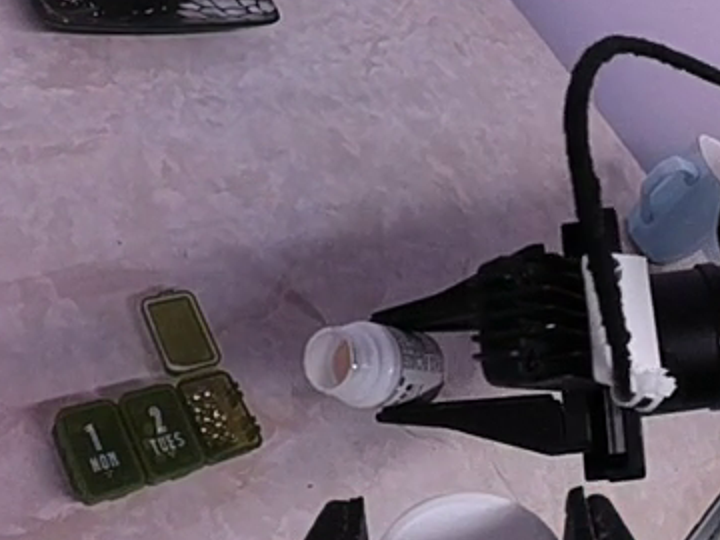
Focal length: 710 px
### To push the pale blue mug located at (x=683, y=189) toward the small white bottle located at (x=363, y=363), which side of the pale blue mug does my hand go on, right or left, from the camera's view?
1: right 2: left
1

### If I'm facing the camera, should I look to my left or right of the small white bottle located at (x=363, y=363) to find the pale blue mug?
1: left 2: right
1

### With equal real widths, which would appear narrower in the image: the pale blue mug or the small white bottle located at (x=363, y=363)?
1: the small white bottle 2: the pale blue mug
2

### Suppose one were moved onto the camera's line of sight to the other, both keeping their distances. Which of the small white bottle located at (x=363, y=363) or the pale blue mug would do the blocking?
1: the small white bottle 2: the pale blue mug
1

